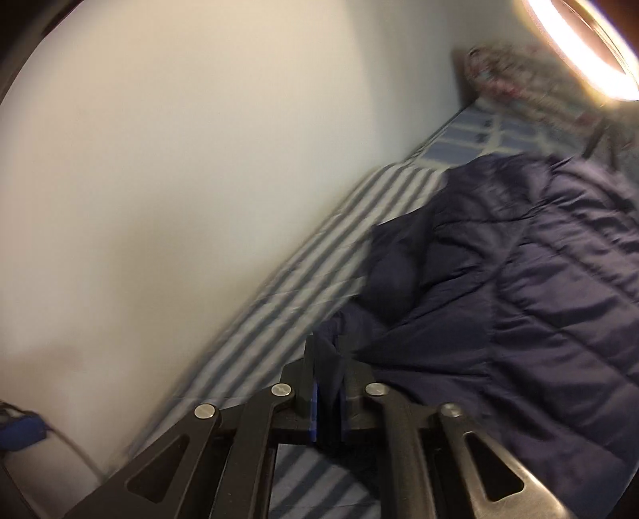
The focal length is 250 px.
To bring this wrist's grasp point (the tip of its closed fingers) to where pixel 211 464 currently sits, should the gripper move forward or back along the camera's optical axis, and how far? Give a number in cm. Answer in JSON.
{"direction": "back", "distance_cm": 8.3}

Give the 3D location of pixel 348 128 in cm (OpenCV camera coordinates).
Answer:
(4.6, -21.6, 32.5)

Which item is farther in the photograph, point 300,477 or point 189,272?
point 189,272

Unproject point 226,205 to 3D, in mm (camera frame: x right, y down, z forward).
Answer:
(-98, -71, 244)

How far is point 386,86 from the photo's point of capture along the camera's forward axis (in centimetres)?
34.6

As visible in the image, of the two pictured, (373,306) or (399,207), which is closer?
(373,306)

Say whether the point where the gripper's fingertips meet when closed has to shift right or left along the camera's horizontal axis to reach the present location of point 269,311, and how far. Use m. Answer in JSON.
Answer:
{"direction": "left", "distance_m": 0.046}

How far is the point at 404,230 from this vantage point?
22.2 centimetres

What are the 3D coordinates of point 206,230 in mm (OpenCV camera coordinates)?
(-117, -44, 237)

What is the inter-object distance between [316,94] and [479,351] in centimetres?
32.8

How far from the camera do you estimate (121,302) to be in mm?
187

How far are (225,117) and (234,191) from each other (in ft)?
0.266

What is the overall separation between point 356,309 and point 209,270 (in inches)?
6.62

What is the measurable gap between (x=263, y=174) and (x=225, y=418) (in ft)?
0.835

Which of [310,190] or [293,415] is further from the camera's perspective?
[310,190]

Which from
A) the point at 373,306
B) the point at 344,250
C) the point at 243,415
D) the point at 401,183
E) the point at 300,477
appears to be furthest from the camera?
the point at 401,183

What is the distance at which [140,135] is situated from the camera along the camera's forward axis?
0.149 m

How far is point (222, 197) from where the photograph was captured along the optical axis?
23.6cm

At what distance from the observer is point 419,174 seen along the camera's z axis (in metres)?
0.297

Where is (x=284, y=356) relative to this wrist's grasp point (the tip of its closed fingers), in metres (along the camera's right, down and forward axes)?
(-0.027, 0.028, 0.049)

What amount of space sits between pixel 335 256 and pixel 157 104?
0.744 feet

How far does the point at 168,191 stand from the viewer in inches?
7.55

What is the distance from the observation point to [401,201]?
0.264 metres

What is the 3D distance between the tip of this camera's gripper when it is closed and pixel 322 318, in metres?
0.064

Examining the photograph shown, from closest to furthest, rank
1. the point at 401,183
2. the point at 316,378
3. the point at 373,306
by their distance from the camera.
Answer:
1. the point at 316,378
2. the point at 373,306
3. the point at 401,183

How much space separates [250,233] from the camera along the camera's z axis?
0.279 meters

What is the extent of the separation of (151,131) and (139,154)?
2.3 cm
